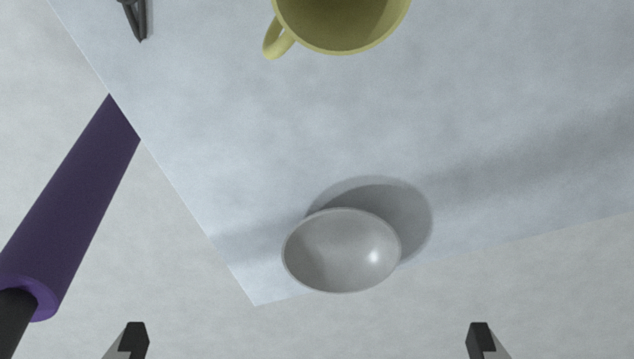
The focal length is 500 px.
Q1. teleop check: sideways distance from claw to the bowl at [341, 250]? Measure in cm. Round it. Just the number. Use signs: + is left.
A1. -3

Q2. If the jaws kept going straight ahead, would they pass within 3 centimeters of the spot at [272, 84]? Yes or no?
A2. No

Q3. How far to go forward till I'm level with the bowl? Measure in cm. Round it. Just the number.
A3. 33

